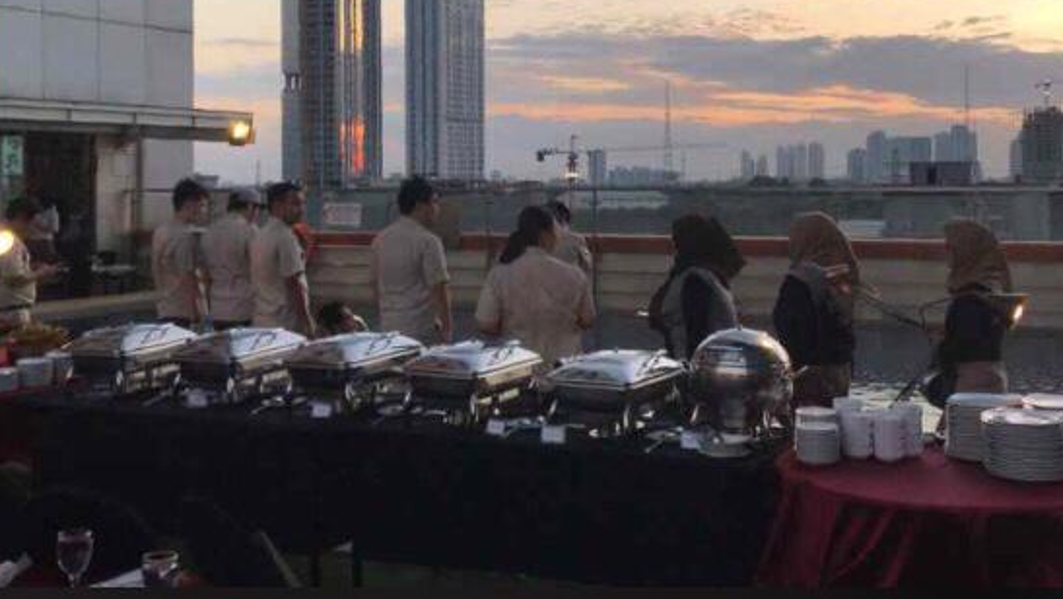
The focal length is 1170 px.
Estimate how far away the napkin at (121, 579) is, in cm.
277.3
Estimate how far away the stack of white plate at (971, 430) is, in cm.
344.1
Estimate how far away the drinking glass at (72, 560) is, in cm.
266.6
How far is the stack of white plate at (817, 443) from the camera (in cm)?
343.2
